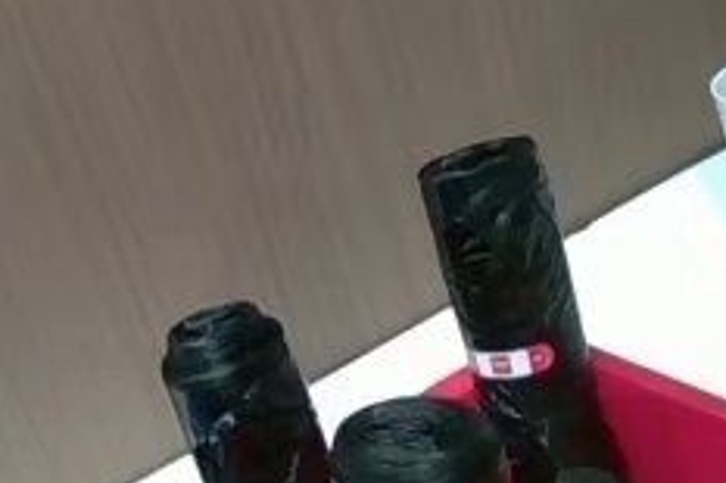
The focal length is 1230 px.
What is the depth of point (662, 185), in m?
0.741
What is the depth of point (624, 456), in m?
0.470
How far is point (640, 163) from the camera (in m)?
0.734
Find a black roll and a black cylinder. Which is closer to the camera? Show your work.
Black roll: pixel (487, 197), depth: about 42.7 cm
Black cylinder: pixel (419, 462), depth: about 29.1 cm
Compare the depths: 29.1 < 42.7
Closer to the camera: black cylinder
